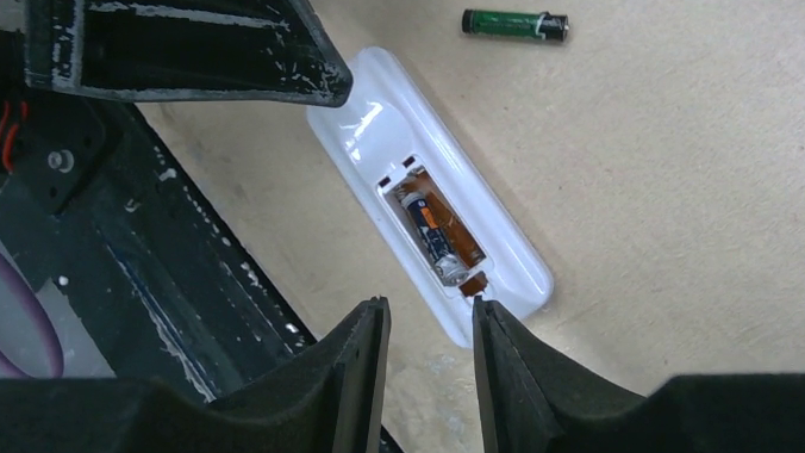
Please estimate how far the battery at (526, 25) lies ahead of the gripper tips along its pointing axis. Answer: 4.4in
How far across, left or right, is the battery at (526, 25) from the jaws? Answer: right 1.5in
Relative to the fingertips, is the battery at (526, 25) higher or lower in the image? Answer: higher
